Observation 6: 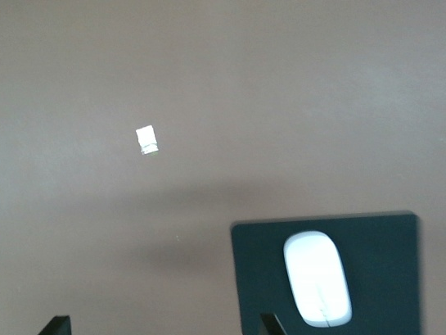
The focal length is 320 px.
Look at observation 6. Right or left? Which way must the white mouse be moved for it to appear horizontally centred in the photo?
Left
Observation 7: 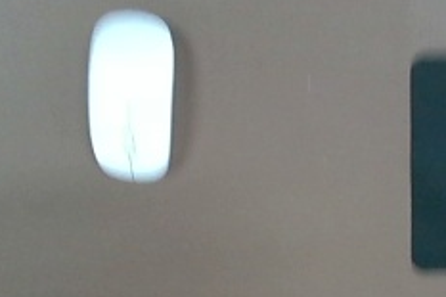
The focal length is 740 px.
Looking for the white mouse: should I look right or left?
Left
